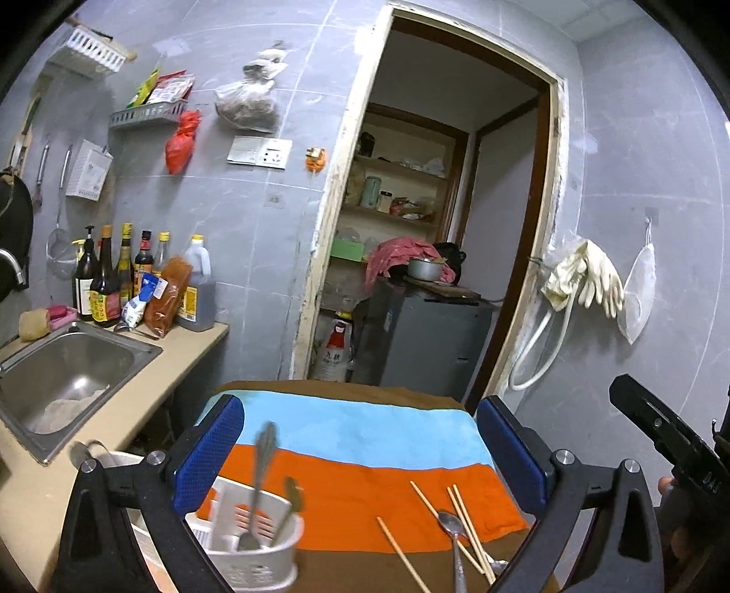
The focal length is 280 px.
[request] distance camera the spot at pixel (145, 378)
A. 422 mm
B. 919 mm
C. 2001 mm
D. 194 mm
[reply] A. 422 mm
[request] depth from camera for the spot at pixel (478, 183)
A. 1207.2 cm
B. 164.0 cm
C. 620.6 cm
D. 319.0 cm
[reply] B. 164.0 cm
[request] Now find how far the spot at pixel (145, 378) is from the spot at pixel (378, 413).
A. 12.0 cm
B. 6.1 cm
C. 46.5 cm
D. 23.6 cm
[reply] C. 46.5 cm
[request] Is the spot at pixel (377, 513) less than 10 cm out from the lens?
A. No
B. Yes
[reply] A. No
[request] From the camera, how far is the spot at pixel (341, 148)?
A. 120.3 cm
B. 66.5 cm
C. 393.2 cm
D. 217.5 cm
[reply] B. 66.5 cm
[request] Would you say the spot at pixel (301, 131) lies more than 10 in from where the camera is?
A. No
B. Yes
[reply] B. Yes
